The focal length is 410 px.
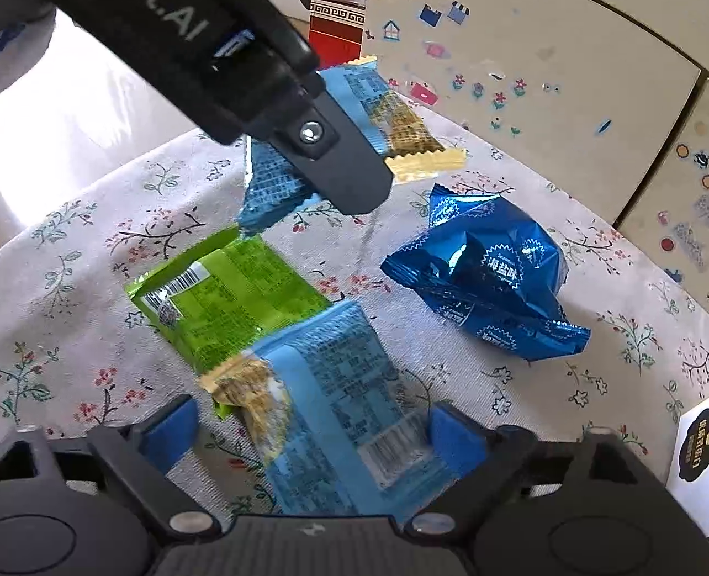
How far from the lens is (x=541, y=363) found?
7.20 inches

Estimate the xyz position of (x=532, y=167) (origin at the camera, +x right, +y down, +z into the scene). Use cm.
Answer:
(14.2, -9.5, 29.3)

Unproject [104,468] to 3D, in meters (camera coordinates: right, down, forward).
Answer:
(-0.050, 0.037, 0.066)

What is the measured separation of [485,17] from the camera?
241 millimetres

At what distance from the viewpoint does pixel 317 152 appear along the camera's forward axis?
0.082 m

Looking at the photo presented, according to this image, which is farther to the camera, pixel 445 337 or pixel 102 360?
pixel 445 337

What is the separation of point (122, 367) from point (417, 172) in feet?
0.455

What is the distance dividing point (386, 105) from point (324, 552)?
0.402 feet

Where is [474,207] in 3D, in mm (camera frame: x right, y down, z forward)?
(54, -36, 176)

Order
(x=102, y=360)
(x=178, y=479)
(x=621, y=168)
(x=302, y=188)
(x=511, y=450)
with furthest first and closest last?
(x=621, y=168) → (x=102, y=360) → (x=178, y=479) → (x=302, y=188) → (x=511, y=450)

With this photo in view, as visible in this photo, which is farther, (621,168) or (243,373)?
(621,168)

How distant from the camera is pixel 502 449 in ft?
0.268

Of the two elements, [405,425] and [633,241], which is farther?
[633,241]

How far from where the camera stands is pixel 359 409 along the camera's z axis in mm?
125

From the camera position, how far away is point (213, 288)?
17.0 cm

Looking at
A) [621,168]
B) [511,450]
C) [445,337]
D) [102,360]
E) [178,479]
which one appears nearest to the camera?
[511,450]

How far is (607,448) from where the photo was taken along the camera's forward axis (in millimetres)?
75

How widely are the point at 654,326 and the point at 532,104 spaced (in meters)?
0.176

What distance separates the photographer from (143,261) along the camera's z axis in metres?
0.185

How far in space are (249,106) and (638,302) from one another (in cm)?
27.0

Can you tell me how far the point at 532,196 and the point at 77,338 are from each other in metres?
0.296

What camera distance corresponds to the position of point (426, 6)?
0.263 meters
